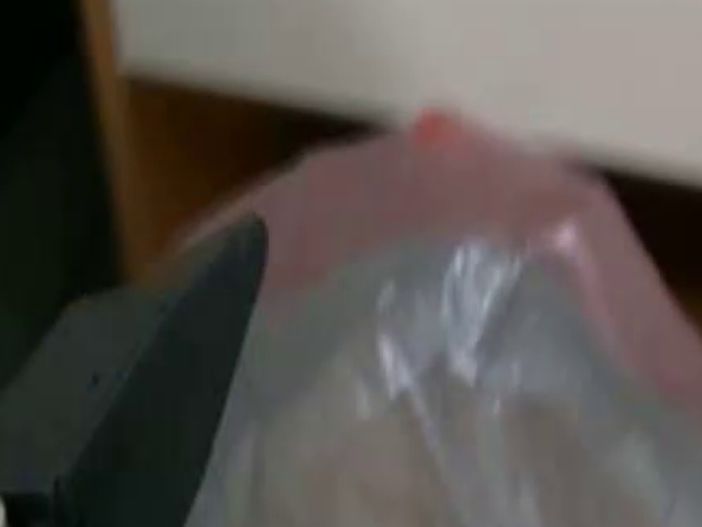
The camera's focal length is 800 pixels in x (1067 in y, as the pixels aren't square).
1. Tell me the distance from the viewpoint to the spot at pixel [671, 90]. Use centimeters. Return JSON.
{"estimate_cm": 31.3}
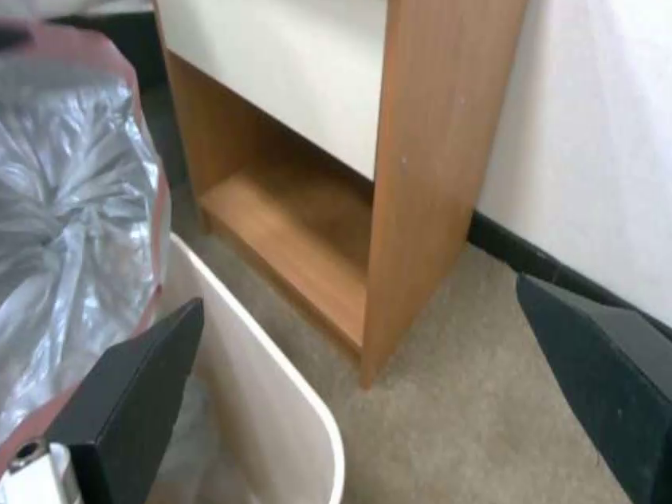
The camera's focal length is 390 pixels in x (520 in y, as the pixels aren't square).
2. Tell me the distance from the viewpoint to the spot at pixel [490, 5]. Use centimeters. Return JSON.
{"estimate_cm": 43.2}
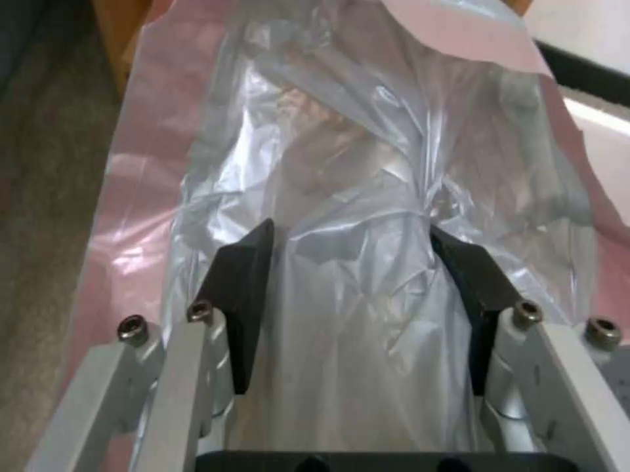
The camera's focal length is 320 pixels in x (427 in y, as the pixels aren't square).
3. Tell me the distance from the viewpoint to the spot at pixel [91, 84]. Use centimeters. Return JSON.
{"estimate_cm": 40.8}
